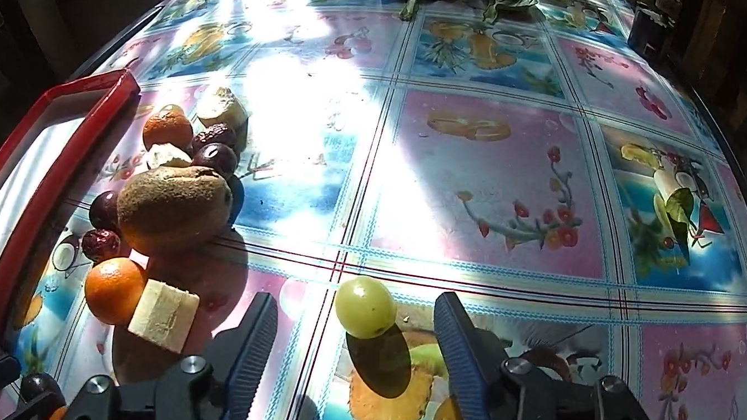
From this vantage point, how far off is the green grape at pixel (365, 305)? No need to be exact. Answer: That's 13 centimetres.
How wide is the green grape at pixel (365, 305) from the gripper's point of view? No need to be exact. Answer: Best guess: 2 centimetres.
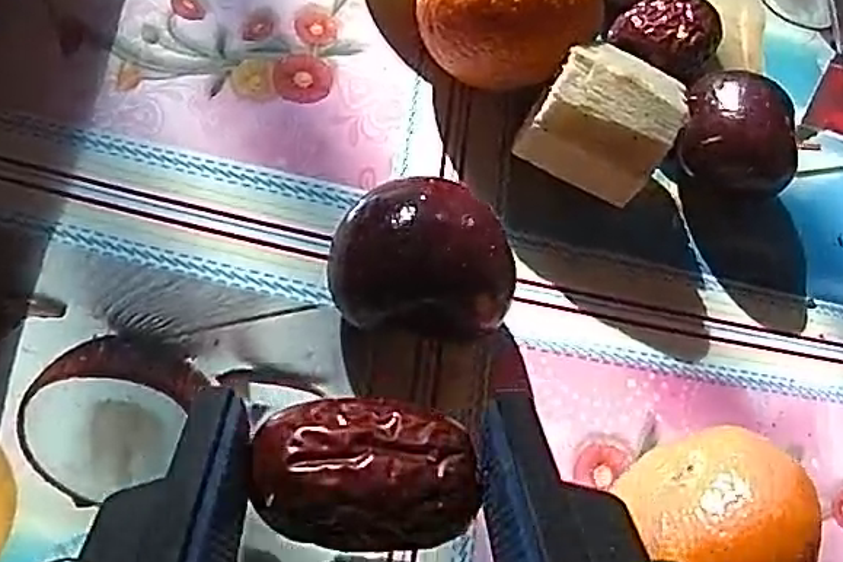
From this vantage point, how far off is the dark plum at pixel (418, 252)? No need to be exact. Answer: That's 14 centimetres.
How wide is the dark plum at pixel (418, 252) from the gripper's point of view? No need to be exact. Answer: Best guess: 3 centimetres.
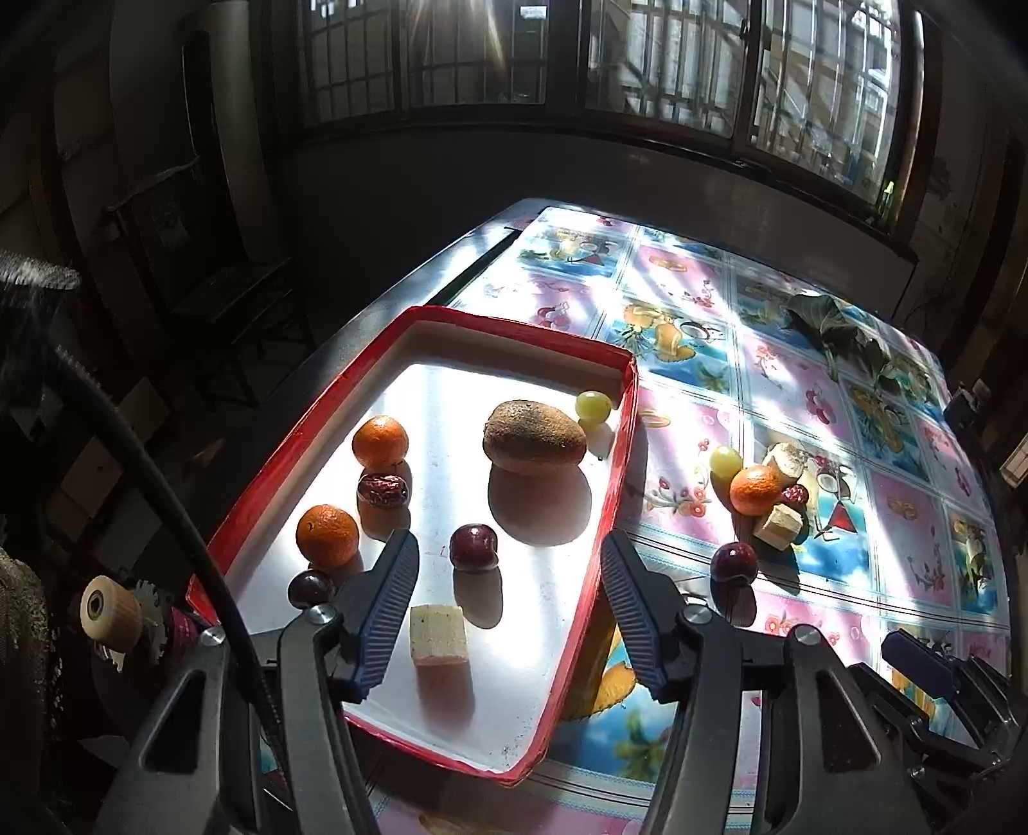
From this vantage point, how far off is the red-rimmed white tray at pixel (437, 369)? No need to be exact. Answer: That's 32 centimetres.
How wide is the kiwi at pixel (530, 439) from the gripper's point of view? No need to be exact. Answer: Best guess: 6 centimetres.
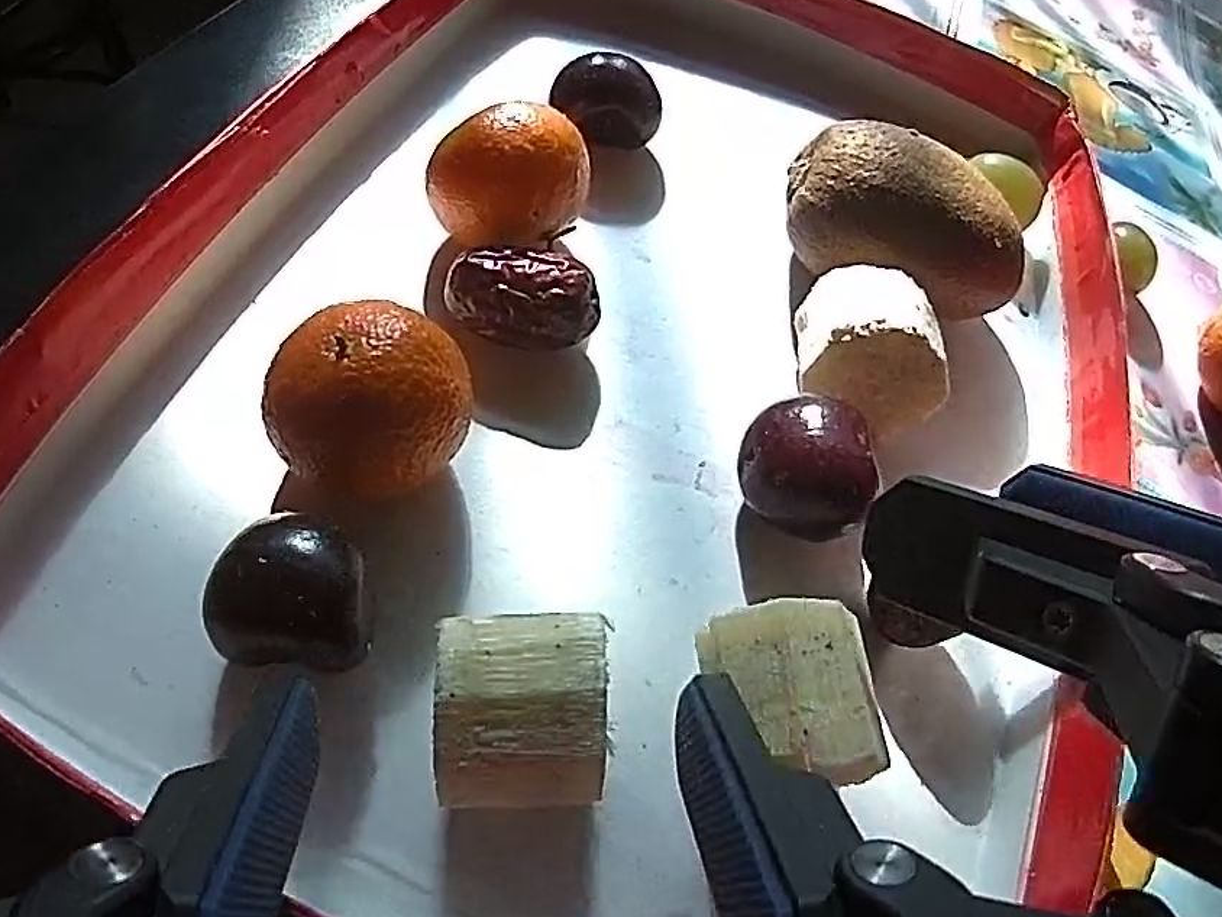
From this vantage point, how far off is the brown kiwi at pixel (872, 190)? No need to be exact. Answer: That's 18 centimetres.
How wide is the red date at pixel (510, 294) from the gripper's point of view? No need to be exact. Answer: Best guess: 2 centimetres.
